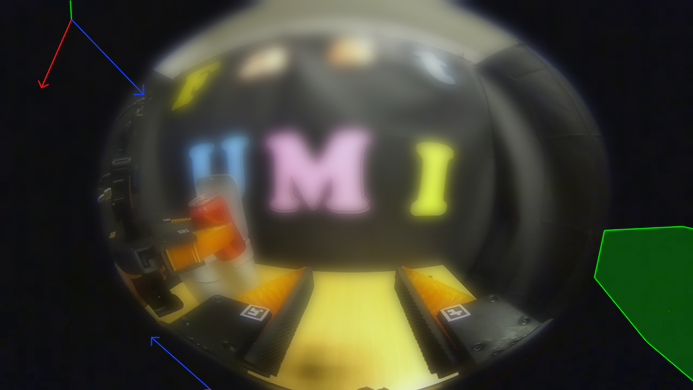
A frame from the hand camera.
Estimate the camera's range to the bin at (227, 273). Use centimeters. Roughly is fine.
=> 29
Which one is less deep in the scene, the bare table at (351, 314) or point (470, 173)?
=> bare table at (351, 314)
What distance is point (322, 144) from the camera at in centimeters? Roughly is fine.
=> 57
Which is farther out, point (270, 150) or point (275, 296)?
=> point (270, 150)
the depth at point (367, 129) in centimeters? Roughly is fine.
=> 56
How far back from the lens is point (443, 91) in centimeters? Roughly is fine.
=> 52
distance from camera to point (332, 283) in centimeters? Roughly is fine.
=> 64
